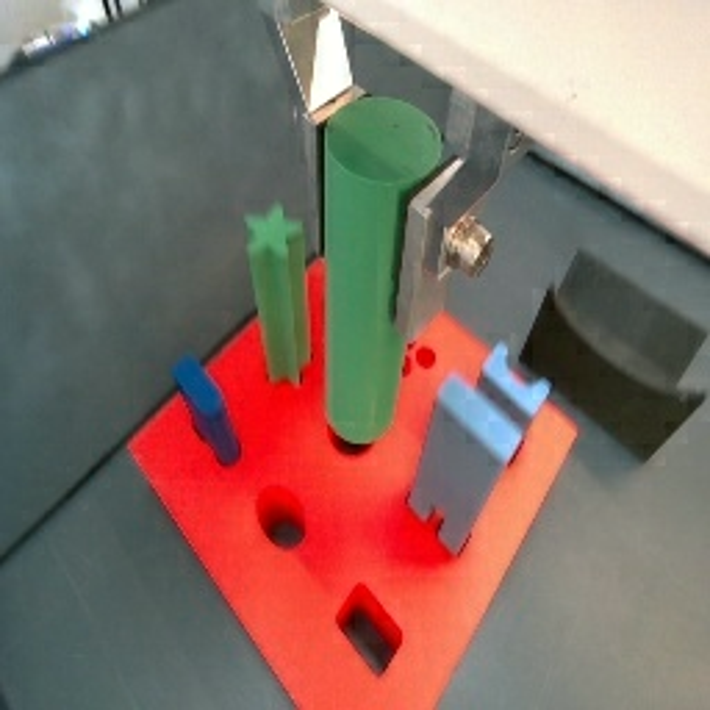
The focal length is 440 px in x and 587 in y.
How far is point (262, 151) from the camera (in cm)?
41.7
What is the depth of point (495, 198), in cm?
51.1
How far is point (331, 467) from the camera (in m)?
0.30
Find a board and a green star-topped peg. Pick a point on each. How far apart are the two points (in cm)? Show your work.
Board: pixel (264, 569), depth ≈ 26.7 cm
Green star-topped peg: pixel (273, 303), depth ≈ 28.1 cm
Offset in the image plane ≈ 12.4 cm
Depth offset = 28.1 - 26.7 = 1.4 cm
Distance = √(offset in the image plane² + depth offset²) = √(12.4² + 1.4²) = 12.5 cm
